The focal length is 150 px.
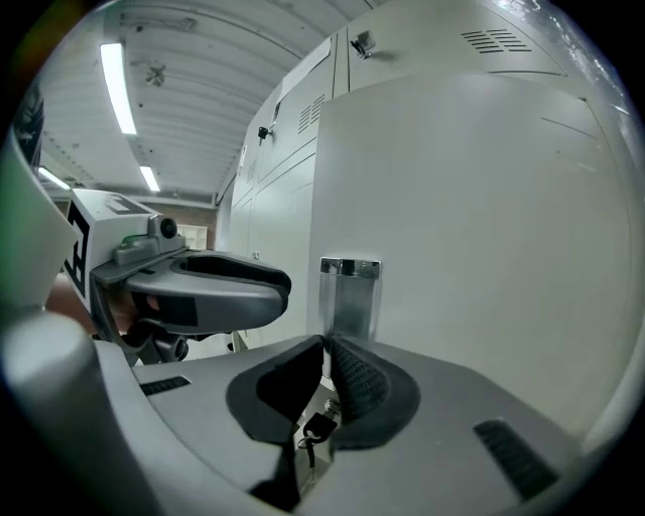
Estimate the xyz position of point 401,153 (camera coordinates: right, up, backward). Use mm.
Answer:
(72, 98, -118)

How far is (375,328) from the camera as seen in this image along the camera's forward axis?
13.6 cm

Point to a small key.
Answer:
[316,428]

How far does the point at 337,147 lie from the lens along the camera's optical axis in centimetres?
17.5

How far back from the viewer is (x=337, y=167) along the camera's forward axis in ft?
0.57

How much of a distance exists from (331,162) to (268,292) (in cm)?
17.9

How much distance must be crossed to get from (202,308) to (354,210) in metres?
0.15

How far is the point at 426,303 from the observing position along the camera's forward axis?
0.10 meters

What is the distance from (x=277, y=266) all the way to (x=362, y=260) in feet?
0.58

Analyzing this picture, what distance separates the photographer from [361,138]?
0.15 metres

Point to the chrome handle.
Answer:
(349, 295)

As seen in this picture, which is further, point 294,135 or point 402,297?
point 294,135

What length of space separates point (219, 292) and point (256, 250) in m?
0.29

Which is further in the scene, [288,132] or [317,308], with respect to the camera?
[288,132]

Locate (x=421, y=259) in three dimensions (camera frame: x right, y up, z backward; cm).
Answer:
(7.7, -0.1, -11.0)

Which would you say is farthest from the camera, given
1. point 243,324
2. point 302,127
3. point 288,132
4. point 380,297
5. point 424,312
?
point 288,132

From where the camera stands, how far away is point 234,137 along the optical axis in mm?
1836

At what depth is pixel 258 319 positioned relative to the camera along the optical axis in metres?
0.09

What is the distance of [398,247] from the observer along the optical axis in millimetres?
124
